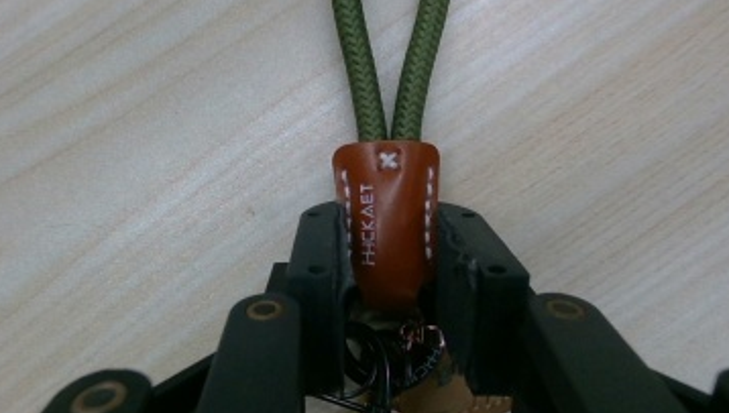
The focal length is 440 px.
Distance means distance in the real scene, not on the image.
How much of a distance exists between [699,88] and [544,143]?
0.043 m

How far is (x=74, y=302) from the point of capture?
0.114 meters

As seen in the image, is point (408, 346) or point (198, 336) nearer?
point (408, 346)

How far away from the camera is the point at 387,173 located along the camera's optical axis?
0.286ft

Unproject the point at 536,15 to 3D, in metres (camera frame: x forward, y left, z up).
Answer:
(0.117, -0.045, 0.050)

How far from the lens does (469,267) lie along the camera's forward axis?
0.075 metres

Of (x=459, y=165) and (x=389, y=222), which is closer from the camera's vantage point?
(x=389, y=222)

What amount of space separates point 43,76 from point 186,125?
0.042 m

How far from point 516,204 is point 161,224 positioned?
0.304ft

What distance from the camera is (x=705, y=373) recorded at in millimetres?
114

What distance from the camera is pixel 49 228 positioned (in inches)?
4.51

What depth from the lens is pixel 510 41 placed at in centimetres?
11.7

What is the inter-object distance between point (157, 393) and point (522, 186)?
0.094 metres

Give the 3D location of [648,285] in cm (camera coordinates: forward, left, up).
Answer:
(11.4, -7.3, -2.0)

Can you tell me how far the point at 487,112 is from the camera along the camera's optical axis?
116mm

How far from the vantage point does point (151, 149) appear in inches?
4.55

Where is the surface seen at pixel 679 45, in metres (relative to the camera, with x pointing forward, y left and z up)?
(0.117, -0.082, 0.042)

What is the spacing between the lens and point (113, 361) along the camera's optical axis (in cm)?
11.3

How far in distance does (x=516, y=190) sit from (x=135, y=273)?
102mm

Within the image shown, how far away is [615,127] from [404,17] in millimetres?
62

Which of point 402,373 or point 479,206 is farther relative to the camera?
point 479,206
